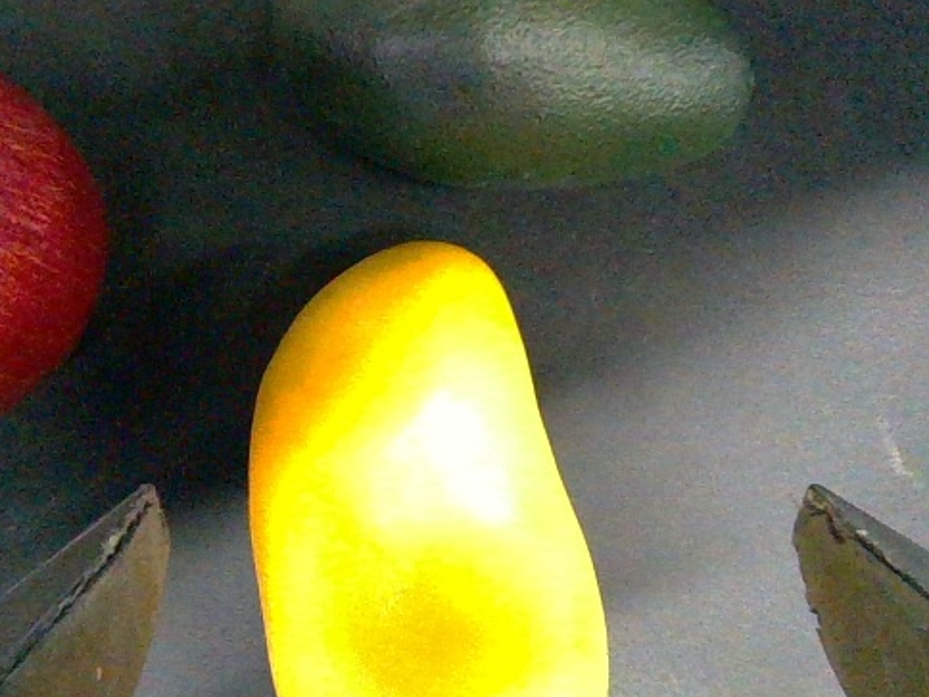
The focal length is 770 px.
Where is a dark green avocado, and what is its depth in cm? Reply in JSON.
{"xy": [519, 37], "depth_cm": 13.6}
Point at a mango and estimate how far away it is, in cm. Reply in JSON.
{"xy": [423, 536], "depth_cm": 12.2}
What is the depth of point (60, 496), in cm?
17.0
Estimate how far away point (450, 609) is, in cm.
12.0
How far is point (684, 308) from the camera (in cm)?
17.9
